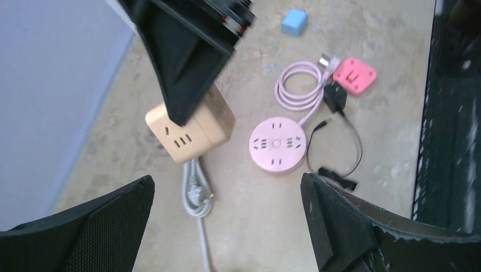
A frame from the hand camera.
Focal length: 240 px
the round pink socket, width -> 9.9 centimetres
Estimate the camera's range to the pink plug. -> 43.9 centimetres
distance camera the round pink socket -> 42.8 centimetres
